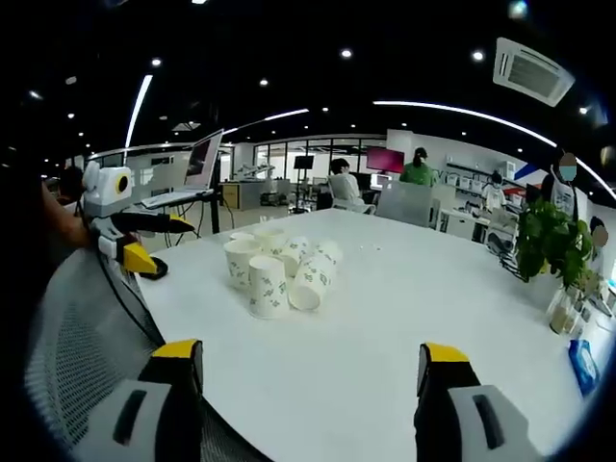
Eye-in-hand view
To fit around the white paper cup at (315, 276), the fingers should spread 5.6 centimeters.
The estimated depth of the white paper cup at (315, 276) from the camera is 32.3 centimeters.
